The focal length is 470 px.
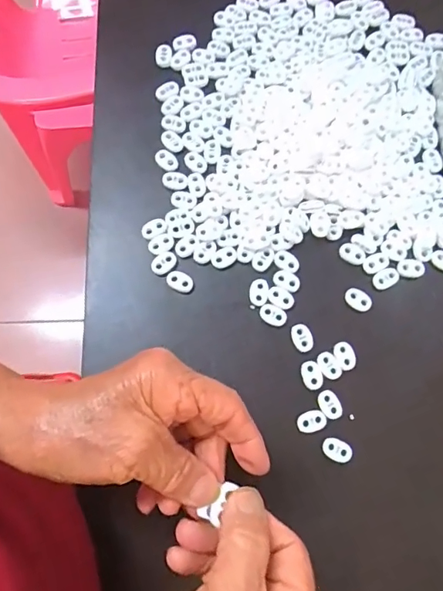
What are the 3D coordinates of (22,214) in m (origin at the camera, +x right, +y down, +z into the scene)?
(-0.697, -0.285, 1.657)

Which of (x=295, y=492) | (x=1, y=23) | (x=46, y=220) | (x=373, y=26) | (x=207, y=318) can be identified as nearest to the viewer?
(x=295, y=492)

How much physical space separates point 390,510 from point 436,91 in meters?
0.369

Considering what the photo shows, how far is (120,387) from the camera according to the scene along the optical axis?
0.217 metres

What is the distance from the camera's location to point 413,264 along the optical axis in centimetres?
40.2

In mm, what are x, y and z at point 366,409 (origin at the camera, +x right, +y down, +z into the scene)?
(115, 90, 375)

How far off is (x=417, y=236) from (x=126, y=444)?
12.20 inches

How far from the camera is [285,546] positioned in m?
0.234

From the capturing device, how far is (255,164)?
1.355 ft

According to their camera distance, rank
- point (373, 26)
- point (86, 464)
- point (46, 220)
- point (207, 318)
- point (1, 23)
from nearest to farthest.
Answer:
point (86, 464) < point (207, 318) < point (373, 26) < point (1, 23) < point (46, 220)

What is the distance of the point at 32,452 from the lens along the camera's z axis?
210 millimetres

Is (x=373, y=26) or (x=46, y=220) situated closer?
(x=373, y=26)

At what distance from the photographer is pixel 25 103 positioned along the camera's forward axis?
0.751m

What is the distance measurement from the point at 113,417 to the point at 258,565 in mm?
93

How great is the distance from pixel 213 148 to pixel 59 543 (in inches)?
12.88

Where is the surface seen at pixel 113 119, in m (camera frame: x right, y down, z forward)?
(-0.104, -0.170, 0.455)

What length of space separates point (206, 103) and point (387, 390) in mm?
301

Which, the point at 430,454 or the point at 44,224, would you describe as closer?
the point at 430,454

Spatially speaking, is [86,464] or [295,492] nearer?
[86,464]

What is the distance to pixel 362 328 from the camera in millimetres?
390

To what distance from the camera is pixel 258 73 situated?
0.444 m

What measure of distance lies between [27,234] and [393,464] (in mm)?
1617

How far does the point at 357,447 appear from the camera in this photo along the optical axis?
0.367 meters
